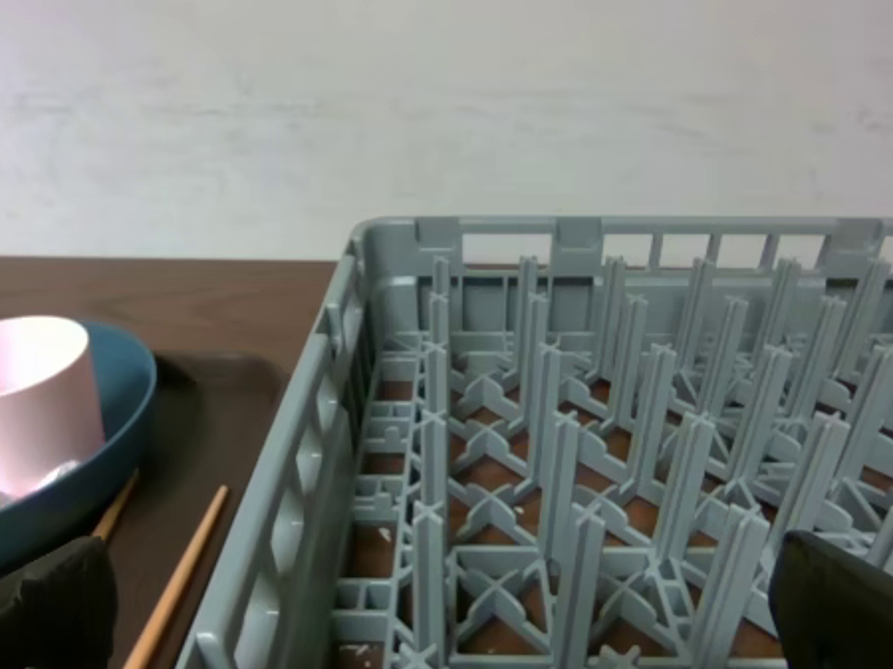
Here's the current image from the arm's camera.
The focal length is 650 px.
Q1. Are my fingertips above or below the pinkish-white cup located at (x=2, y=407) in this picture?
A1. below

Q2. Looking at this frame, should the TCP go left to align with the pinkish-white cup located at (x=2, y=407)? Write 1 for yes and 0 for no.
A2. 1

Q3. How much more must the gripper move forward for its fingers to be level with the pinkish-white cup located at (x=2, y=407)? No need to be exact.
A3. 7 in

